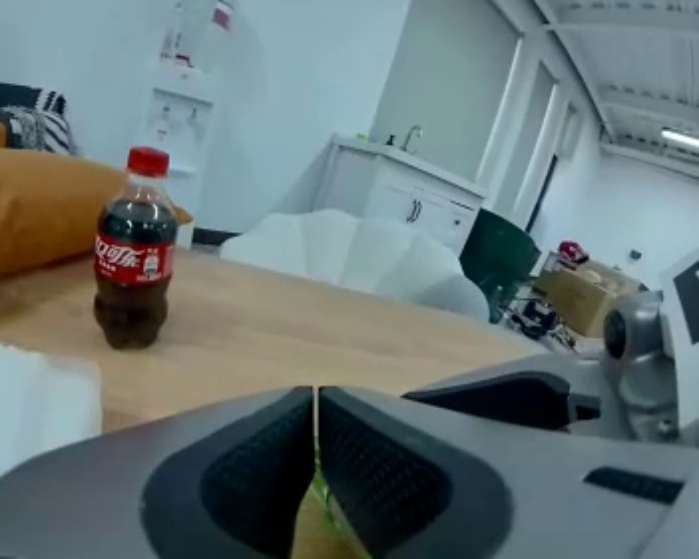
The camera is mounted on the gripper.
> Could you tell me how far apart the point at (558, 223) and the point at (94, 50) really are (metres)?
The distance is about 5.093 metres.
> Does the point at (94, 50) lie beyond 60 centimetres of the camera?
yes
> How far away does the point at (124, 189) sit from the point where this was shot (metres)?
That's 0.167 metres.
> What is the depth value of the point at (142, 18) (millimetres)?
Its depth is about 833 millimetres.
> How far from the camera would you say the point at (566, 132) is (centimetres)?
Maybe 343.4 centimetres.
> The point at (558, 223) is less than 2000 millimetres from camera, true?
no
